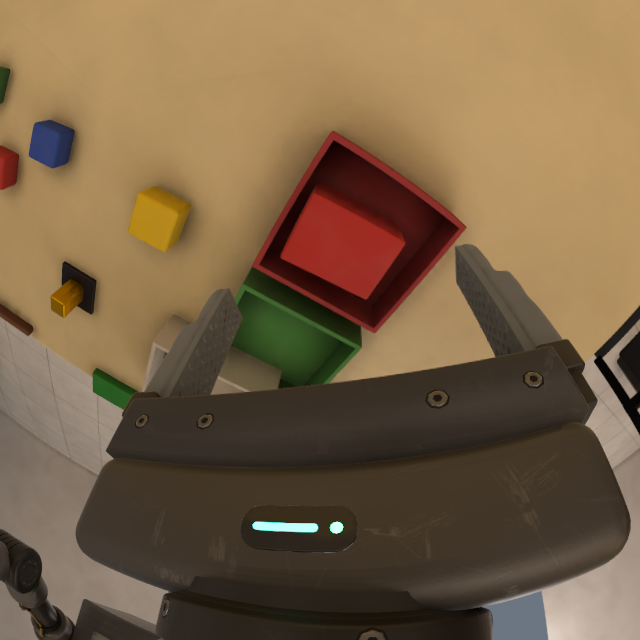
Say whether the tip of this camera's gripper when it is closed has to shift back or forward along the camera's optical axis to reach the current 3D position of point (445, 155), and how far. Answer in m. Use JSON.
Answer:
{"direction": "forward", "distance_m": 0.083}

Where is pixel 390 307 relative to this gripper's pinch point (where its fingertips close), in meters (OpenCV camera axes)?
(0.054, 0.006, 0.132)

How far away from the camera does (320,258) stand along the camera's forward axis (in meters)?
0.244

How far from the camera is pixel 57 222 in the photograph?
28.6 cm

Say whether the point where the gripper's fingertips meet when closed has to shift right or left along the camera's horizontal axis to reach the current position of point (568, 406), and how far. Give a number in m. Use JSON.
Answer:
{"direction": "right", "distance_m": 0.036}

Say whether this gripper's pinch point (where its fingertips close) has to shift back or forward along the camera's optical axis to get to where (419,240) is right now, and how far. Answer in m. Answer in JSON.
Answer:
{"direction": "forward", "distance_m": 0.128}

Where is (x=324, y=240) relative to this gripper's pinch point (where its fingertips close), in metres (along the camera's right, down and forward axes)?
(-0.007, -0.042, 0.084)

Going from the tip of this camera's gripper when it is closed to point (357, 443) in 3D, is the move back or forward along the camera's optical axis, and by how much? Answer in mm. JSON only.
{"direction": "back", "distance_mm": 97}

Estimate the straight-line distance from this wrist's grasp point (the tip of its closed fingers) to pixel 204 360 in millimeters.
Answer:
72

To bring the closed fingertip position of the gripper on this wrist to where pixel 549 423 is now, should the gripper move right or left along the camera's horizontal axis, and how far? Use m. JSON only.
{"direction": "right", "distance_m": 0.031}

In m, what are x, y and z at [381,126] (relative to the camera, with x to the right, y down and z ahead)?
(0.051, -0.160, 0.226)

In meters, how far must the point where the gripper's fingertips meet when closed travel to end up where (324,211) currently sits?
0.094

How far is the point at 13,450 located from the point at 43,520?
0.878 meters

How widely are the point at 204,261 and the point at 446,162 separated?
252 millimetres

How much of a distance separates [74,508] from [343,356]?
12.631 ft

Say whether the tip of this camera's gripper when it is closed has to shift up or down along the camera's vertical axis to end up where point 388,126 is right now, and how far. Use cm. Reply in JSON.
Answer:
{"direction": "up", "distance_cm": 14.2}

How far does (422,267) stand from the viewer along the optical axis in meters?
0.262

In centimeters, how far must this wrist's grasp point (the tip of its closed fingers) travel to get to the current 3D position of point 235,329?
5.8

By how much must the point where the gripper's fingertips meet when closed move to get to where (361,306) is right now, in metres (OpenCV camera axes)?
(0.031, 0.004, 0.162)

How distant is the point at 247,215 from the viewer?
280 millimetres
